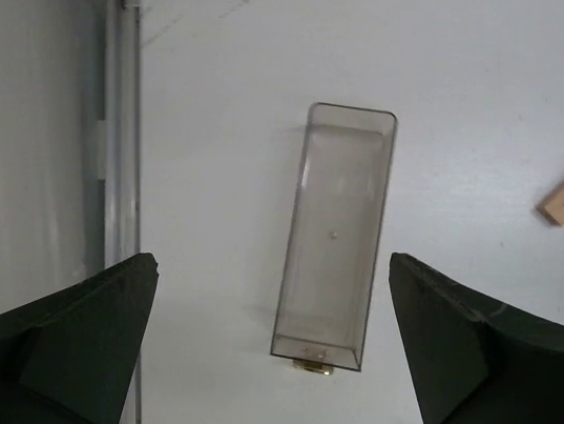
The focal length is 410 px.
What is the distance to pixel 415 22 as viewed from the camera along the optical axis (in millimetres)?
427

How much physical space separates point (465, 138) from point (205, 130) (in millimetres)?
269

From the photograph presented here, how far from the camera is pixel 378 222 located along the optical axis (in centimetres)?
41.4

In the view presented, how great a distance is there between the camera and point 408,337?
0.123 meters

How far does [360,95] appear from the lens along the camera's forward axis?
1.399 feet

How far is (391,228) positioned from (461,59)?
0.619ft

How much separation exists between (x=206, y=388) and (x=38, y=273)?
0.205 metres

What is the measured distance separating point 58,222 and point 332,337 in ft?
1.035

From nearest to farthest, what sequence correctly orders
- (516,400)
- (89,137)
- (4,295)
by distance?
(516,400), (4,295), (89,137)

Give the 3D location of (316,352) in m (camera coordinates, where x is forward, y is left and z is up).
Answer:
(0.387, -0.033, -0.134)

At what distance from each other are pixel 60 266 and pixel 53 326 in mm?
409

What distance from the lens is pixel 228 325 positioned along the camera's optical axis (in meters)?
0.420

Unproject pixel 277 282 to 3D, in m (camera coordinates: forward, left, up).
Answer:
(0.419, 0.004, -0.072)

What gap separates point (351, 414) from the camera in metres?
0.401

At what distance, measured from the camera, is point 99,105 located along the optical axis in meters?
0.495

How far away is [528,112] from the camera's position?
409 millimetres

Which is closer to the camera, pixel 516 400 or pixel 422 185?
pixel 516 400

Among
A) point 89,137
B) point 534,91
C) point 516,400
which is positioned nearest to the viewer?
point 516,400

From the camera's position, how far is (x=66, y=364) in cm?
9.0

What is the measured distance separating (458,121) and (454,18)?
109 millimetres

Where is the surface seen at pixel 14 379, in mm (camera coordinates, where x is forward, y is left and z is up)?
(73, 48, -30)

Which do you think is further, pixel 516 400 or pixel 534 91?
pixel 534 91

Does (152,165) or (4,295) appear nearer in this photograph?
(4,295)
